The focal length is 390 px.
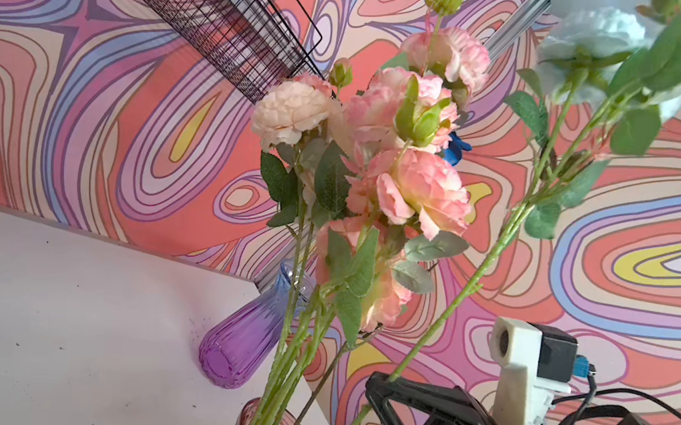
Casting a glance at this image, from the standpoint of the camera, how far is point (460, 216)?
0.804 feet

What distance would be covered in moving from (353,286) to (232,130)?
1.828 ft

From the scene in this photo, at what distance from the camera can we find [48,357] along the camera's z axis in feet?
1.358

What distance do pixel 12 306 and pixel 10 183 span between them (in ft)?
0.691

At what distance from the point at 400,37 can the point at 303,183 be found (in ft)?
2.016

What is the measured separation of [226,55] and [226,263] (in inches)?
19.51

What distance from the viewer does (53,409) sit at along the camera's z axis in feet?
1.241

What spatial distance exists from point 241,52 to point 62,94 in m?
0.275

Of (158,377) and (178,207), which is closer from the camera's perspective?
(158,377)

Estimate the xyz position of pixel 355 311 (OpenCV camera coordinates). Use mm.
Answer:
(9, 62, 257)

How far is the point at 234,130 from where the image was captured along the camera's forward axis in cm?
73.6

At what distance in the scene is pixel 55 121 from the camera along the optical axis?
20.71 inches

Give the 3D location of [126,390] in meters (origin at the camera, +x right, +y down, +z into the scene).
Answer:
(-0.288, 0.225, 0.471)

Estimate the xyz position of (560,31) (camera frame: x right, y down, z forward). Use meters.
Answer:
(0.142, -0.111, 0.284)

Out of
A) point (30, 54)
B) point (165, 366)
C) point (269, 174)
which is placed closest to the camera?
point (269, 174)

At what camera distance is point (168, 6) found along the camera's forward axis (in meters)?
0.534

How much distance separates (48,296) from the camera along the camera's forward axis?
47.2cm

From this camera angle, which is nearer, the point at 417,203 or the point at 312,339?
the point at 417,203

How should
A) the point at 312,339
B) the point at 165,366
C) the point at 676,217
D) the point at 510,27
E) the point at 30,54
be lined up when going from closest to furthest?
1. the point at 312,339
2. the point at 30,54
3. the point at 165,366
4. the point at 676,217
5. the point at 510,27

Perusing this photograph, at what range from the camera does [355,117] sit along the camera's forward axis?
290 millimetres

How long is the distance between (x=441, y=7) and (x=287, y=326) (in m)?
0.278

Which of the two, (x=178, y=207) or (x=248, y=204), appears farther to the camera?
(x=248, y=204)

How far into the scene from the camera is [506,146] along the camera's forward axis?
91.7 centimetres
